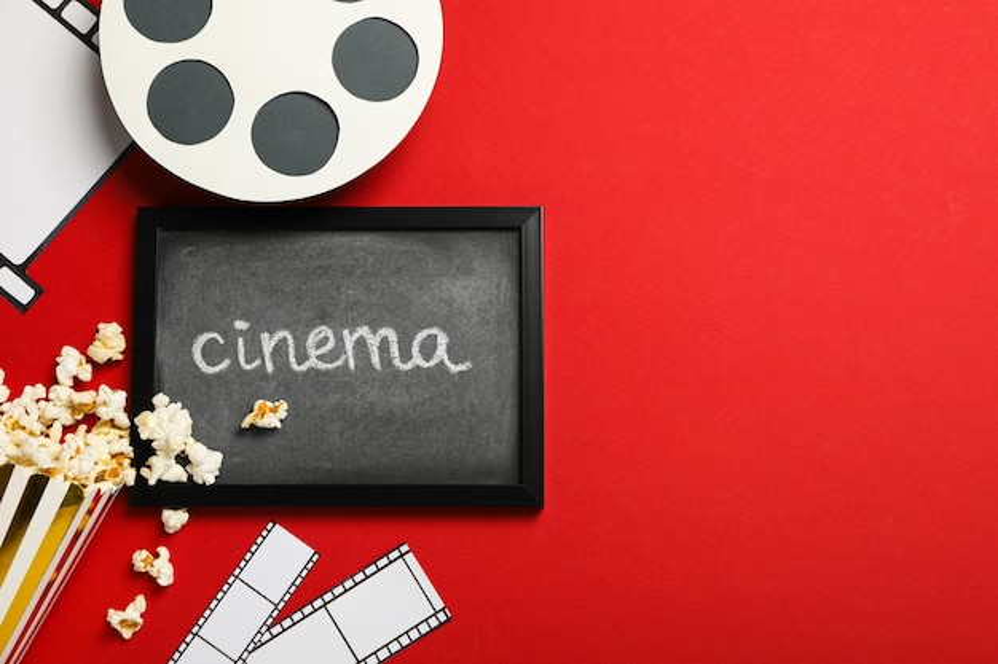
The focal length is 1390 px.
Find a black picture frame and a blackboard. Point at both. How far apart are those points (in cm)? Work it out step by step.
Black picture frame: pixel (372, 226), depth: about 87.8 cm
Blackboard: pixel (346, 351), depth: about 87.7 cm
Difference across the image: about 8.0 cm
Depth difference = 87.8 - 87.7 = 0.1 cm
Total distance = sqrt(difference across the image^2 + depth difference^2) = sqrt(8.0^2 + 0.1^2) = 8.0 cm
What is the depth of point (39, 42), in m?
0.893
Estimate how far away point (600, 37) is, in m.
0.894
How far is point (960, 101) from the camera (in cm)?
88.7
